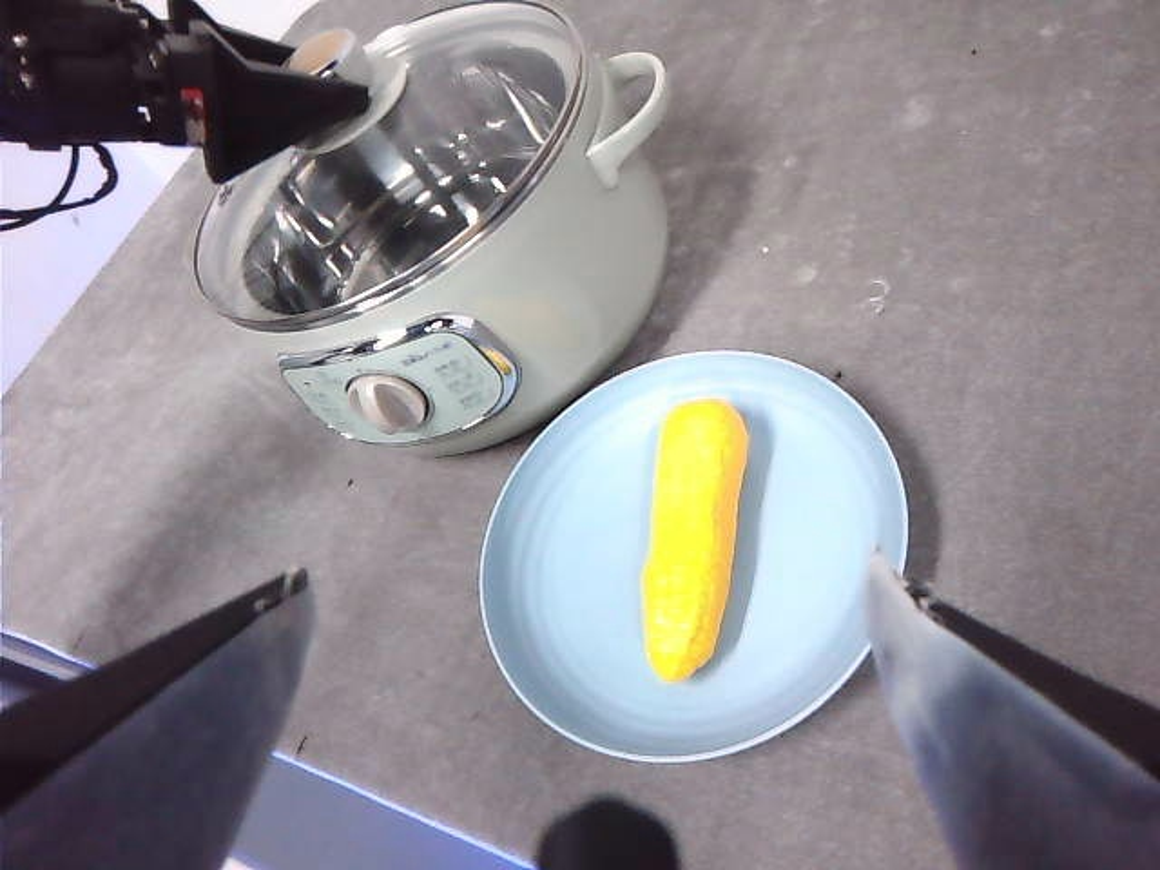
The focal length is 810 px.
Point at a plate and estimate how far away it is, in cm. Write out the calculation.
Position in the image: (823, 499)
Edge pixels: (607, 753), (774, 357)
Apparent size = sqrt((774 - 607)^2 + (753 - 357)^2) = 430 px
Actual size ≈ 19.7 cm
Distance from the camera = focal length * actual size / apparent size = 810 * 19.7 / 430 = 37.1 cm
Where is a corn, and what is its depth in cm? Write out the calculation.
Position in the image: (702, 448)
Edge pixels: (672, 681), (709, 399)
Apparent size = sqrt((709 - 672)^2 + (681 - 399)^2) = 284 px
Actual size ≈ 12.8 cm
Distance from the camera = focal length * actual size / apparent size = 810 * 12.8 / 284 = 36.5 cm
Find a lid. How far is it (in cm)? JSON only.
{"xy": [316, 236], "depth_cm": 50.5}
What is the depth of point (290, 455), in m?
0.55
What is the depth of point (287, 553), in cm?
49.5
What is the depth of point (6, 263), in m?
0.77
